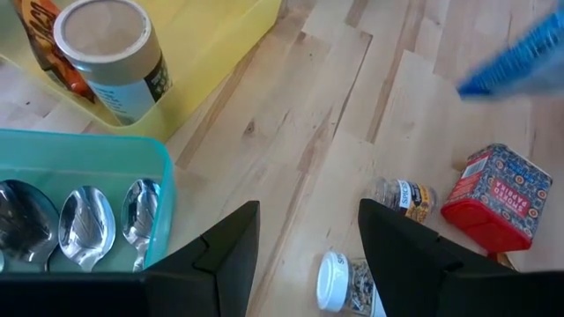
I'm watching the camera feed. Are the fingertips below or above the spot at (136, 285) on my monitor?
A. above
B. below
A

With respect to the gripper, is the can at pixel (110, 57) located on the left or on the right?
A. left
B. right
A

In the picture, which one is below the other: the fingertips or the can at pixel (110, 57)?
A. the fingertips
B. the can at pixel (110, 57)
A

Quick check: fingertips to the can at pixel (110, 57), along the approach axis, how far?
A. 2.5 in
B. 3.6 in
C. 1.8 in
B

